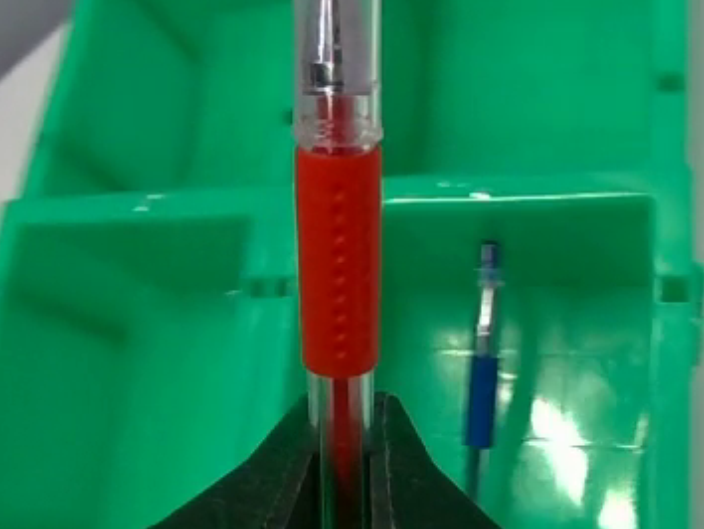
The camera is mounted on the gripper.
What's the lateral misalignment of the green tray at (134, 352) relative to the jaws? 0.101 meters to the left to line up with the green tray at (134, 352).
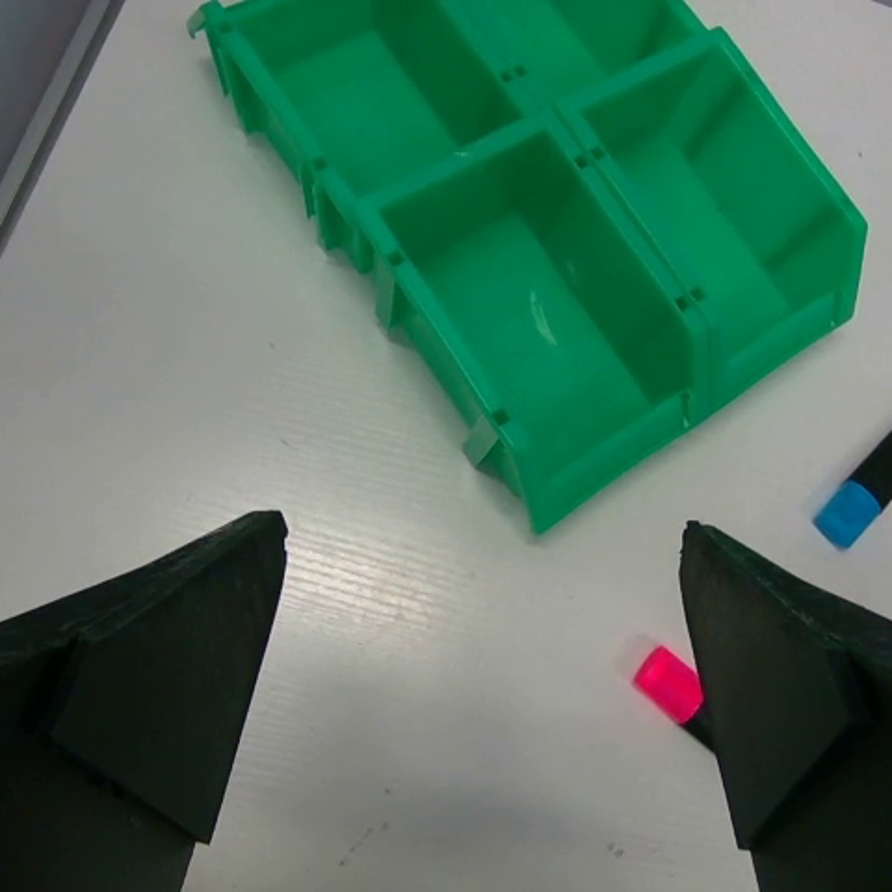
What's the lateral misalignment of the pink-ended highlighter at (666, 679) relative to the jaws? 0.088 meters to the right to line up with the pink-ended highlighter at (666, 679).
